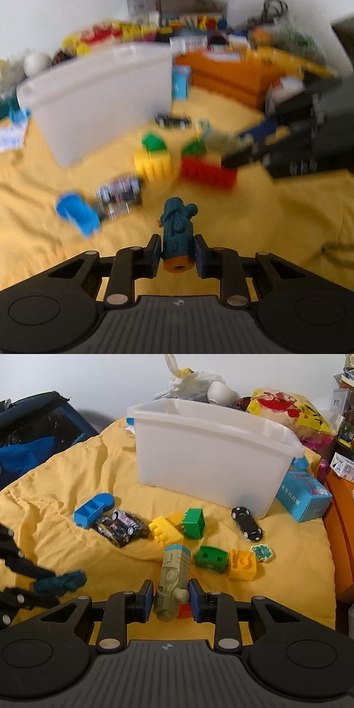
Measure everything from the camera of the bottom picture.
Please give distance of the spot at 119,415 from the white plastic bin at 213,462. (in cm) approx 80.2 cm
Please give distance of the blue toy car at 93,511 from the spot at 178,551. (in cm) approx 17.2 cm
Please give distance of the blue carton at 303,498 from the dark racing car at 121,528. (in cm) approx 30.7 cm
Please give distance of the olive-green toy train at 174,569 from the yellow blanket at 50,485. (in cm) approx 33.8 cm
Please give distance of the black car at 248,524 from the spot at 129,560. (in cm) approx 17.4 cm
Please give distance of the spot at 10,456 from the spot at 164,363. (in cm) approx 67.4 cm
